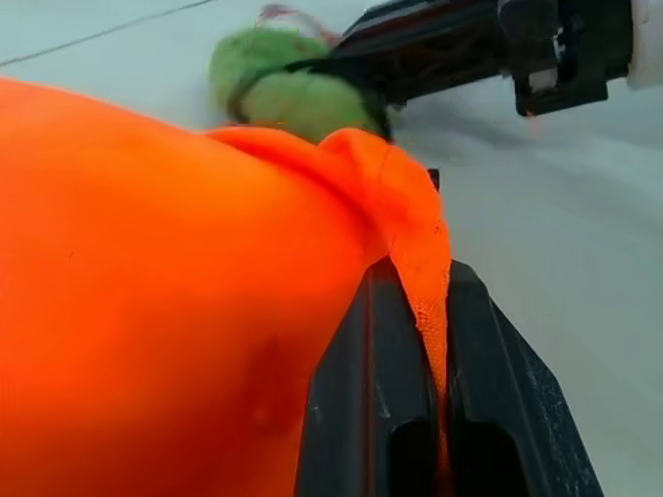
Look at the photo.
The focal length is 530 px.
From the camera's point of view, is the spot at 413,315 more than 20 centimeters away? nope
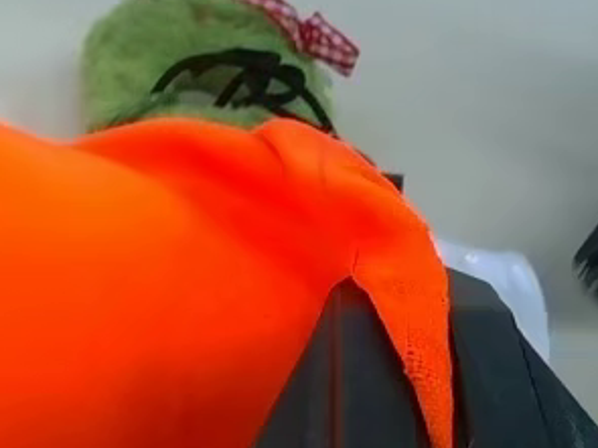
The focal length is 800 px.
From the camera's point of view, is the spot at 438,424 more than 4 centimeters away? yep
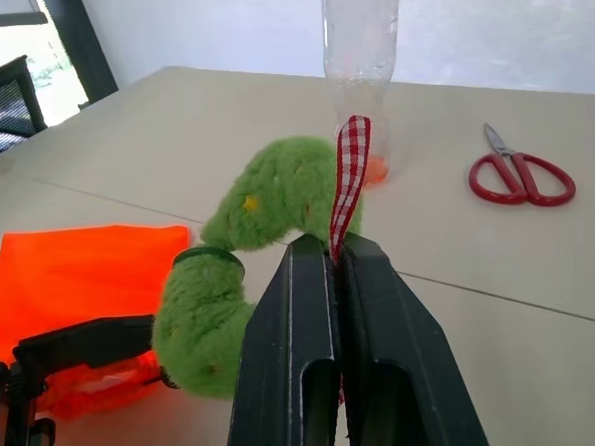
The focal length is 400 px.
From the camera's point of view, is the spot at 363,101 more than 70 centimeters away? nope
